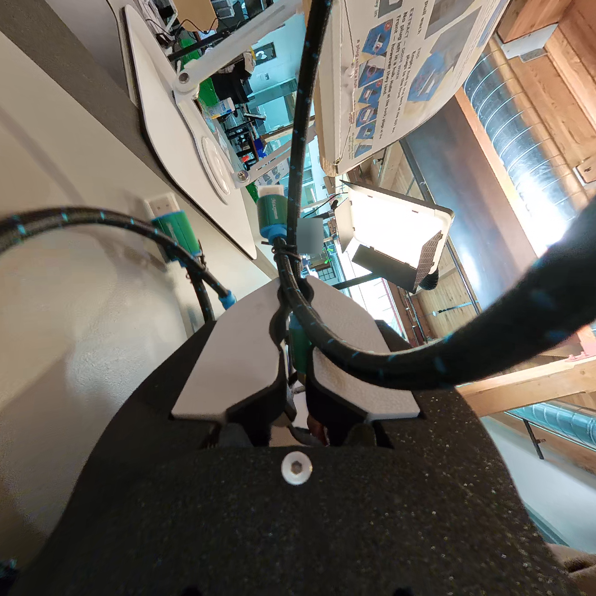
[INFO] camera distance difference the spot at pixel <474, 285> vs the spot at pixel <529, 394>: 0.43 metres.
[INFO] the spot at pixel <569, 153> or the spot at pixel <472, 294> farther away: The spot at pixel <472, 294>.
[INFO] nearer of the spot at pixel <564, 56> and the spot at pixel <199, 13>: The spot at pixel <199, 13>.
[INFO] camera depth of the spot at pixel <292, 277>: 0.11 metres.
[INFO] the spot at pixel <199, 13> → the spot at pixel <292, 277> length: 2.13 metres.
